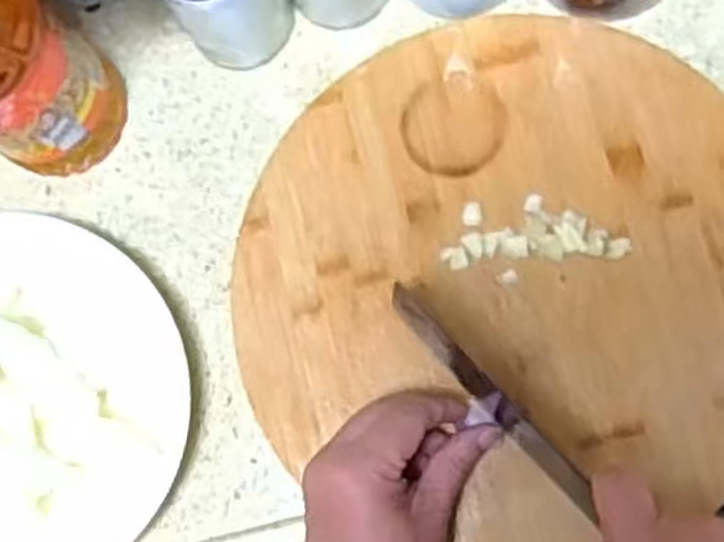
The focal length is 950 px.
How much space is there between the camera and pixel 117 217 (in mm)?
602

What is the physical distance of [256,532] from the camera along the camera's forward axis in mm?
554

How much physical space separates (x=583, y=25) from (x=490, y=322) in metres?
0.182

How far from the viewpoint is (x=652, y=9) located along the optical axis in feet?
1.913

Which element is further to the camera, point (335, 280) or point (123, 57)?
point (123, 57)

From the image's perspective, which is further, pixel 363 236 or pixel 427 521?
pixel 363 236

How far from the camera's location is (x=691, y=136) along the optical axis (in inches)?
21.61

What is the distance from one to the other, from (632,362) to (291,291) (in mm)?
200

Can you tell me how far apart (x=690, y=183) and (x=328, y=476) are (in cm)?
26.5

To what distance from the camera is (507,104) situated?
566 millimetres

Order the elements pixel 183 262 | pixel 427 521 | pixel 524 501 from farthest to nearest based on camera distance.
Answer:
pixel 183 262 > pixel 524 501 > pixel 427 521

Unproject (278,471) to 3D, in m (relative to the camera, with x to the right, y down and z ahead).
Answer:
(-0.050, 0.120, 0.560)

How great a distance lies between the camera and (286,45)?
1.996 ft

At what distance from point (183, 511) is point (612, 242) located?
0.970ft

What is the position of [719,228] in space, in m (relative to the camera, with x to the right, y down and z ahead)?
(0.202, -0.023, 0.535)

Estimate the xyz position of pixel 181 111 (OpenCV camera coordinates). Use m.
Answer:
(-0.110, -0.095, 0.609)

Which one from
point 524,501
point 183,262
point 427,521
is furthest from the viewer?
point 183,262

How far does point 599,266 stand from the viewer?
1.763ft

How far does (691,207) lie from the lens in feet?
1.773

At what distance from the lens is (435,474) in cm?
48.6

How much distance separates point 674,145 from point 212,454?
32.4 cm

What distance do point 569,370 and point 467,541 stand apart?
0.370ft

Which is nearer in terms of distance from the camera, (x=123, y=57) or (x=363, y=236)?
(x=363, y=236)
